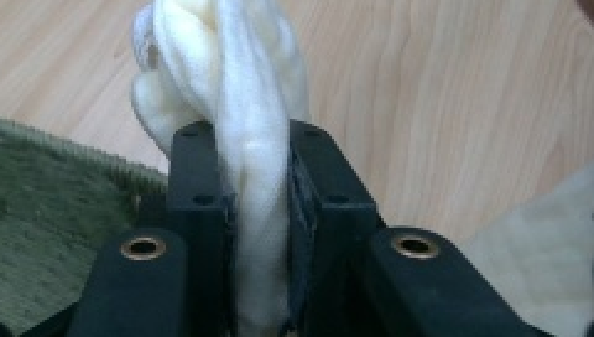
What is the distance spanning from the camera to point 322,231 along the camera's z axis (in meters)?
0.08

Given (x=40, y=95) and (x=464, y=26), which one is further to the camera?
(x=464, y=26)

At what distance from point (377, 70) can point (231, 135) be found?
0.980ft

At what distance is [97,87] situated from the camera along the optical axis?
0.36 m

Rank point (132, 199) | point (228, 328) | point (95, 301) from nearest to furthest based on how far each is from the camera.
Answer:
point (95, 301), point (228, 328), point (132, 199)

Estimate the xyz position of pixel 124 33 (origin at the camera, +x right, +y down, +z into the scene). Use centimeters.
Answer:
(-13.0, -10.2, 39.1)

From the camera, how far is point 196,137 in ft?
0.34

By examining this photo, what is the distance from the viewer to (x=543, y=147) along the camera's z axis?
1.175 ft

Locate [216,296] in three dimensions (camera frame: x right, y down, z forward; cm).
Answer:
(-1.3, 2.0, 8.5)

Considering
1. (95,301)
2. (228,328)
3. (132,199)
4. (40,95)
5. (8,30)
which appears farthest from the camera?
(8,30)

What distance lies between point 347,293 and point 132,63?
330 millimetres

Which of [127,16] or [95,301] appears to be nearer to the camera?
[95,301]

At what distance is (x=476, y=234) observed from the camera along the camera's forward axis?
322 millimetres

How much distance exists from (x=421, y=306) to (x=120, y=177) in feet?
0.48

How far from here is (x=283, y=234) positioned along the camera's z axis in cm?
9.6

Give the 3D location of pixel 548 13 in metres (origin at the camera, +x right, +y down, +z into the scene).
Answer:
(0.178, -0.112, 0.424)

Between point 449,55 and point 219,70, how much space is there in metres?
0.32

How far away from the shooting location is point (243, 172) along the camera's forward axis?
0.10m

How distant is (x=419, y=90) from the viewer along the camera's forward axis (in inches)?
14.84

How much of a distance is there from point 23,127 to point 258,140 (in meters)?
0.14

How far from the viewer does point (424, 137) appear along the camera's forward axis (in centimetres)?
35.6

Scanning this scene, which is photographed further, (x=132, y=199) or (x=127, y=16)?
(x=127, y=16)
